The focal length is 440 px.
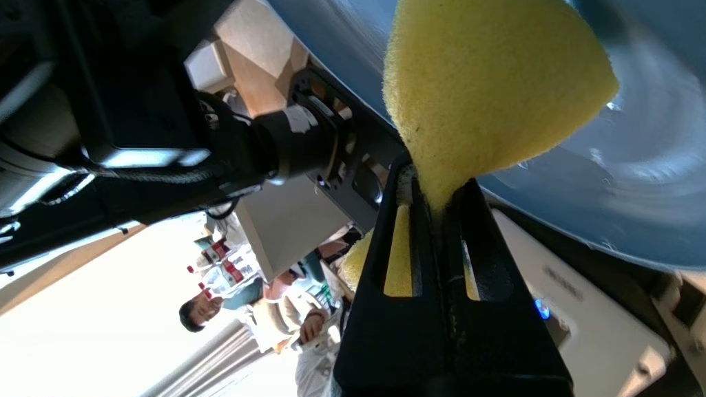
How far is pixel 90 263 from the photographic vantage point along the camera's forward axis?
3.51m

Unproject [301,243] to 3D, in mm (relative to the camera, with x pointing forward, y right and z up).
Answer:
(1826, -205, -180)

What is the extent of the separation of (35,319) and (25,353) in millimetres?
266

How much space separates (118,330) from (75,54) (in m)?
4.17

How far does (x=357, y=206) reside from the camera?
57.3 cm

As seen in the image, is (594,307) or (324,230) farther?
(324,230)

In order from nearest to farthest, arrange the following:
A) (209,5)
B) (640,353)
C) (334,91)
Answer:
1. (209,5)
2. (640,353)
3. (334,91)

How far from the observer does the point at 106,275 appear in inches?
141.57

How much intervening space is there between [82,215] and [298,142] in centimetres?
22.3

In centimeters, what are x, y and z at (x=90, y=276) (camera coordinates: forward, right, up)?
(353.5, -198.8, -58.9)

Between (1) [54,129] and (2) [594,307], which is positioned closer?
(1) [54,129]

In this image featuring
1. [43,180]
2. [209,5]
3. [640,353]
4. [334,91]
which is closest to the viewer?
[209,5]

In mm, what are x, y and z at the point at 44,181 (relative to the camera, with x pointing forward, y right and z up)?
(238, -158, 9)

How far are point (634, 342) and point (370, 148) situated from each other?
33.2cm

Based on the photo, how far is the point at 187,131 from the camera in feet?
0.69

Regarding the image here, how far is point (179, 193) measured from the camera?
17.25 inches

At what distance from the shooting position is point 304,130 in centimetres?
52.9

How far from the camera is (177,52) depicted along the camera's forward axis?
0.21 meters

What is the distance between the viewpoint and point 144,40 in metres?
0.20

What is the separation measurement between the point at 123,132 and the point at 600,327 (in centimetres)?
36.6

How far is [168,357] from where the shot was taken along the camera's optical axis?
4.17 m

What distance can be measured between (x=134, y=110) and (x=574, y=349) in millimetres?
337

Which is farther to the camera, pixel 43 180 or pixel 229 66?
pixel 229 66
